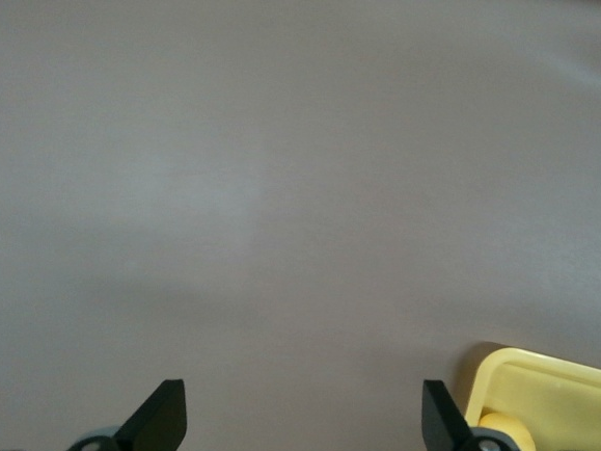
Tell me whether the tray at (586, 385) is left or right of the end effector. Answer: Easy: right.
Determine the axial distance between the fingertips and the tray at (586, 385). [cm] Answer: It's 26.0 centimetres.
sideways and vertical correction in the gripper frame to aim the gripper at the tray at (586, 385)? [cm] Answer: Shift 28.8 centimetres to the right and 10.3 centimetres down.
